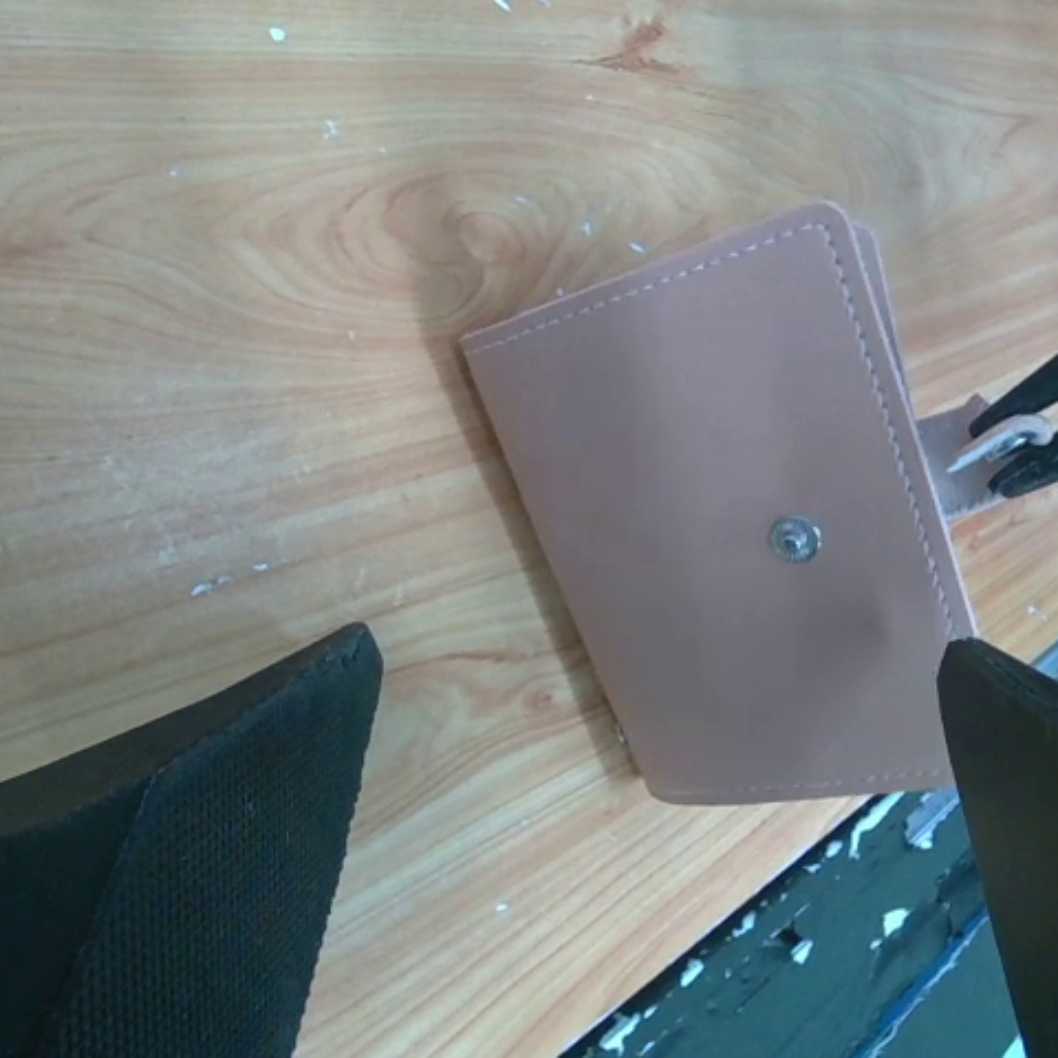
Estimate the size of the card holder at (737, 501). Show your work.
Physical size ≈ 10.3 cm
Edge pixels: (668, 260), (880, 790)
Size in pixels = √((880 - 668)² + (790 - 260)²) = 571 px
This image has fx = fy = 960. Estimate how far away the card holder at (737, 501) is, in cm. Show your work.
Distance = focal length × physical size / size in pixels = 960 × 10.3 / 571 = 17.3 cm
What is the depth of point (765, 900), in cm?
24.6
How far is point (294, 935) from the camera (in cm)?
11.5
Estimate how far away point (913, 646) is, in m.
0.16
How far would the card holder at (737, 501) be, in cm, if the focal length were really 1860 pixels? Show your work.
Distance = focal length × physical size / size in pixels = 1860 × 10.3 / 571 = 33.6 cm
